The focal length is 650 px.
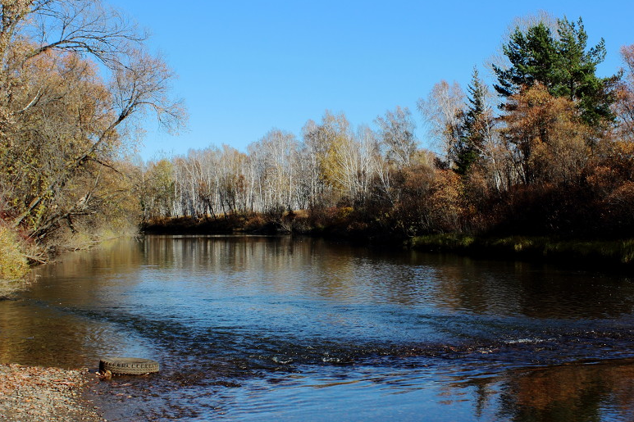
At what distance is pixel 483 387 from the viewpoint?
41.8 feet

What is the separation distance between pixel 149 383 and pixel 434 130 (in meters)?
60.6

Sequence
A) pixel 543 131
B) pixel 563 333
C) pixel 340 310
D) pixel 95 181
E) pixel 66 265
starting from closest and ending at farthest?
pixel 563 333, pixel 340 310, pixel 95 181, pixel 66 265, pixel 543 131

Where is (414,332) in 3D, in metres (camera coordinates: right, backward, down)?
(2.80, -18.44, 3.47)

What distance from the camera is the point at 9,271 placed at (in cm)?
2081

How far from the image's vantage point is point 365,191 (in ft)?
260

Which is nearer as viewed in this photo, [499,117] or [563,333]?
[563,333]

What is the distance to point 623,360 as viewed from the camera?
14759 millimetres

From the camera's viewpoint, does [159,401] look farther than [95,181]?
No

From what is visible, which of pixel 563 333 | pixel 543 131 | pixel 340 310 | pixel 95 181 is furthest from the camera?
pixel 543 131

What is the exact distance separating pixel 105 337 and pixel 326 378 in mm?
7338

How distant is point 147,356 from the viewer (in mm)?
15849

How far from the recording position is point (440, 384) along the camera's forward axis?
1310 cm

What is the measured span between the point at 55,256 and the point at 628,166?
1513 inches

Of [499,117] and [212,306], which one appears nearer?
[212,306]

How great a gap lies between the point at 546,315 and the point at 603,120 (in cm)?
3659

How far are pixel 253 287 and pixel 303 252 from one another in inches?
961

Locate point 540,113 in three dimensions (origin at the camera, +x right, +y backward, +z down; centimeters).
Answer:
(1677, -4723, -730)

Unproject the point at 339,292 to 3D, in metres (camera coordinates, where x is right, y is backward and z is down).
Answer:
(0.97, -27.65, 3.46)

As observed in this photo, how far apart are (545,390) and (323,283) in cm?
1910

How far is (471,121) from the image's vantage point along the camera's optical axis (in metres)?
60.2

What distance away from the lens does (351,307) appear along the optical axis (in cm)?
2322

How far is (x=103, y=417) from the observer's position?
35.1 ft
